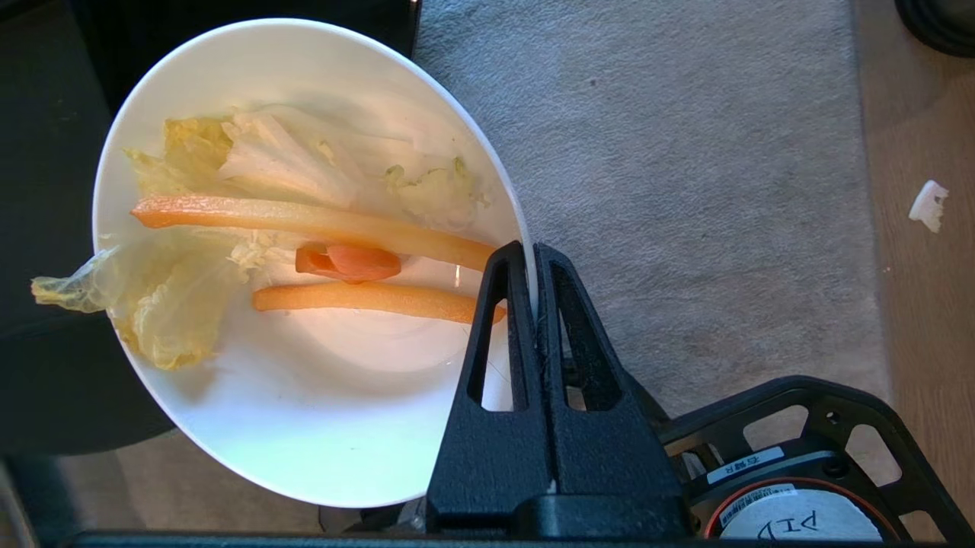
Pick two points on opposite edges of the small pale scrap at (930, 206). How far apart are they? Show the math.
Actual span: about 5.0 cm
Edge pixels: (923, 222), (941, 186)
Span in pixels = sqrt((941 - 923)^2 + (222 - 186)^2) = 40 px
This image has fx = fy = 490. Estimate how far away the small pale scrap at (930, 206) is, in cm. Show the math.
Depth = focal length * actual span / span in pixels = 490 * 5.0 / 40 = 61.2 cm
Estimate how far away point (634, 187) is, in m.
0.72
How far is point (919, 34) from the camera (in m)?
0.60
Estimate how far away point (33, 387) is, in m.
0.46
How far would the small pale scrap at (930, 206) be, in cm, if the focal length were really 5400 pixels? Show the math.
Depth = focal length * actual span / span in pixels = 5400 * 5.0 / 40 = 675.0 cm
